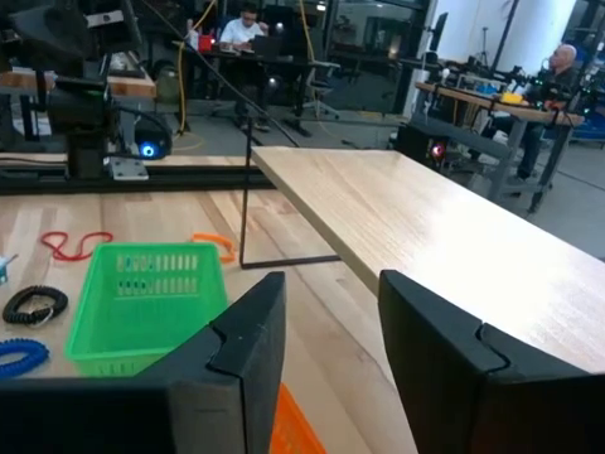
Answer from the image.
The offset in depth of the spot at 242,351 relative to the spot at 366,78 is -437.4cm.
